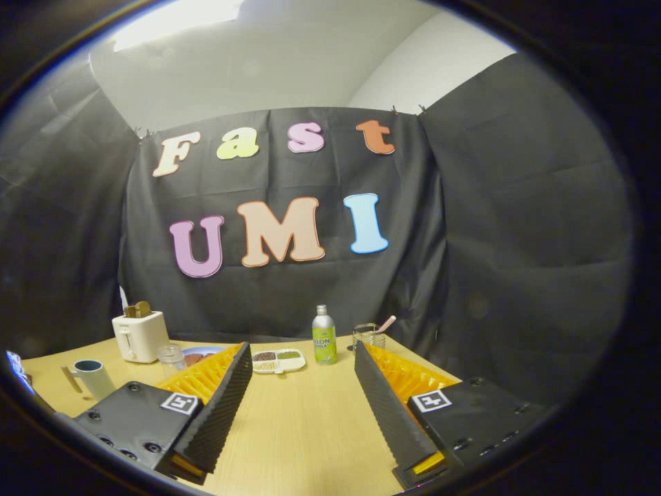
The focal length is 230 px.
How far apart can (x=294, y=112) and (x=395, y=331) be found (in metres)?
1.463

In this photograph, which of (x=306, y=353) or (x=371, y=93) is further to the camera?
(x=371, y=93)

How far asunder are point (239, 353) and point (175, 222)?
1165 millimetres

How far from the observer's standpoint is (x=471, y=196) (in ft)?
2.681

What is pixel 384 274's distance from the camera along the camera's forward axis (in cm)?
93.5

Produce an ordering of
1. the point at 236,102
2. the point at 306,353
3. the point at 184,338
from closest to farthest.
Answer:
1. the point at 306,353
2. the point at 184,338
3. the point at 236,102

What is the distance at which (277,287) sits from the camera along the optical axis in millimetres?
944

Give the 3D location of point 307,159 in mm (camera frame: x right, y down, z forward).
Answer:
(-108, -515, 1062)

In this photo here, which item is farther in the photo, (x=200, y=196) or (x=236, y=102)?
(x=236, y=102)

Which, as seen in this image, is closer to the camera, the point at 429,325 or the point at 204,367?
the point at 204,367

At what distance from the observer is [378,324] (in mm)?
906

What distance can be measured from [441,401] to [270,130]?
1385 millimetres

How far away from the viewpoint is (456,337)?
80.2 centimetres

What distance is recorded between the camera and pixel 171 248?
956 mm

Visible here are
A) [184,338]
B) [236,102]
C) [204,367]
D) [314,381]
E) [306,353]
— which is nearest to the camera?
[204,367]

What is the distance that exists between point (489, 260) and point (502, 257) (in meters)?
0.061

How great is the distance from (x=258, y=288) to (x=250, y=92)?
1.505 metres

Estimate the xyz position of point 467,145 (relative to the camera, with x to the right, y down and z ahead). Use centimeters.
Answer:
(64.1, -54.4, 79.4)

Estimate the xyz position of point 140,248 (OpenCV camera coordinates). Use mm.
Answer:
(-1040, -11, 926)

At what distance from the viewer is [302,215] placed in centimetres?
99.6

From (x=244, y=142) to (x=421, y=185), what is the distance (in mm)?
982

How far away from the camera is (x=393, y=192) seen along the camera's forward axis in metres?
1.040

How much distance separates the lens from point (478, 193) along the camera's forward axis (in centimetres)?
78.1
